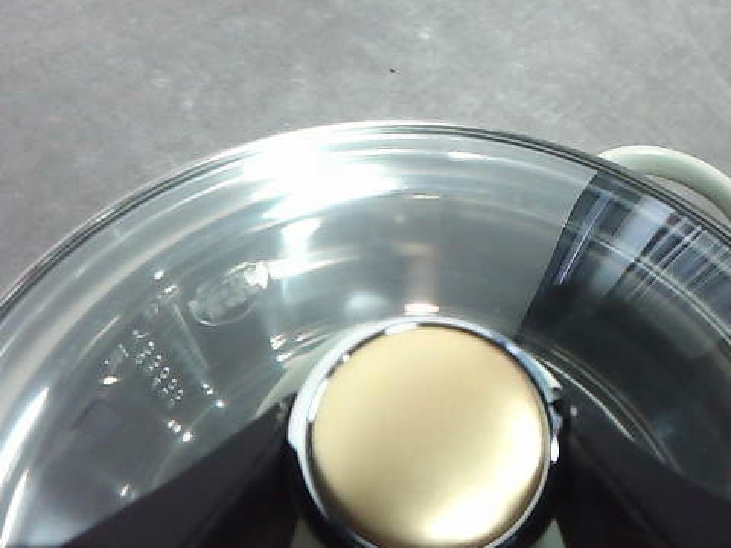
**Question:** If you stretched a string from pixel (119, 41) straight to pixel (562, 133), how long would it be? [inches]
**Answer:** approximately 11.2 inches

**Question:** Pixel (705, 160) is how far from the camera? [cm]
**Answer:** approximately 39.2 centimeters

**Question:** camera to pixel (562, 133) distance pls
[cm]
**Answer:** approximately 40.6 centimeters

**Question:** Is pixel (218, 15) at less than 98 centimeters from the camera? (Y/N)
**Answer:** Y

